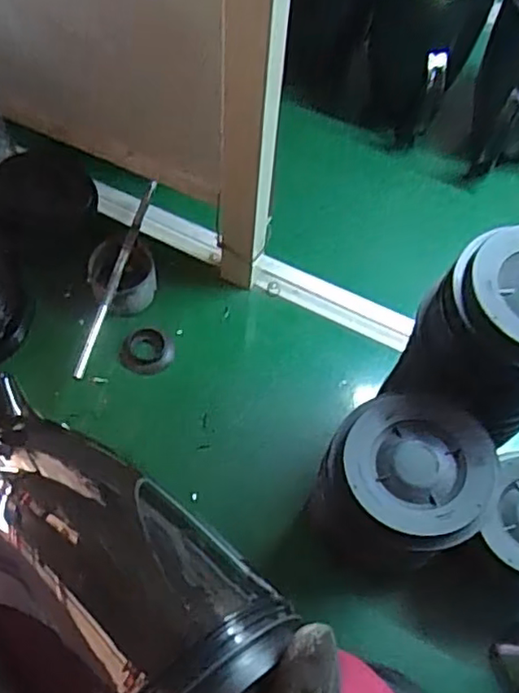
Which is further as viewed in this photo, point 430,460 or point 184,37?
point 184,37

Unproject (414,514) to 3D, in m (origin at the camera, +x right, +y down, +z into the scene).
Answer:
(0.109, 0.124, 0.442)

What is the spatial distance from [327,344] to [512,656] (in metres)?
0.358

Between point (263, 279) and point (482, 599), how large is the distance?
40.7 cm

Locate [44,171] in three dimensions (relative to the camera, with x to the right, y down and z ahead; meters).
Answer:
(-0.249, -0.191, 0.724)

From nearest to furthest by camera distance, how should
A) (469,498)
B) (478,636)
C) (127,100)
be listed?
(469,498), (478,636), (127,100)

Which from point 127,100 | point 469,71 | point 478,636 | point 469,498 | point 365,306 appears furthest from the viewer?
point 469,71

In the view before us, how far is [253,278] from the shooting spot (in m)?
0.732

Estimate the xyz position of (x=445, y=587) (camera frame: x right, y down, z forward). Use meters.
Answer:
(0.176, 0.233, 0.578)

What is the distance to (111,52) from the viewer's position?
23.88 inches

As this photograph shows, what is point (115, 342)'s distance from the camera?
0.692 metres

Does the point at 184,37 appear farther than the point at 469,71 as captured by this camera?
No

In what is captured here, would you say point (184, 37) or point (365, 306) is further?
point (365, 306)

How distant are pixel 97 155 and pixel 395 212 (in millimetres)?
351

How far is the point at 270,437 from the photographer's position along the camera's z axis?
655 mm

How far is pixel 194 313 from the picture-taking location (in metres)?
0.718

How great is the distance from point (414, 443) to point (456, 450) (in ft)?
0.098

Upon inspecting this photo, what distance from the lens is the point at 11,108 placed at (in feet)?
2.265

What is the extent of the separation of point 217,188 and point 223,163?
1.16 inches

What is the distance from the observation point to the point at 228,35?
0.548 meters

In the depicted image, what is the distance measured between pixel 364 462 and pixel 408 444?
0.038 metres

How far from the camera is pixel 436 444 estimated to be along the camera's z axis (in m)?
0.469

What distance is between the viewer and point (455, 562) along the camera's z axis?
0.583 m
